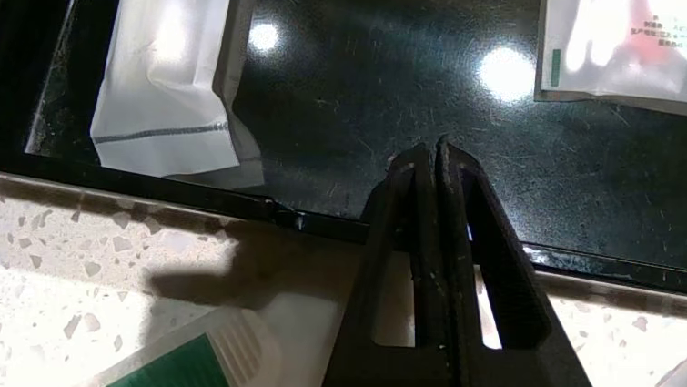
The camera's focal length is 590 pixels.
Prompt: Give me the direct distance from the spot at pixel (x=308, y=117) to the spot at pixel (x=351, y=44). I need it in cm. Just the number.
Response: 2.5

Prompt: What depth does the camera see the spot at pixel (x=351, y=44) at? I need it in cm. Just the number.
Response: 16.8

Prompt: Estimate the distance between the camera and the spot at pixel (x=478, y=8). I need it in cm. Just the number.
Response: 16.9

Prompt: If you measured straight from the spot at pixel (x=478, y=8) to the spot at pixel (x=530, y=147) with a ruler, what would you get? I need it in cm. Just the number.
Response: 4.4

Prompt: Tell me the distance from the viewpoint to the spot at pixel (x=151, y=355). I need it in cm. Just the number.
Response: 14.2

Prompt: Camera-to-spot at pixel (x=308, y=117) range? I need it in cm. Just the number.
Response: 16.3

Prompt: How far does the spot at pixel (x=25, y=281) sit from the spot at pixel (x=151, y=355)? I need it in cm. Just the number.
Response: 3.8

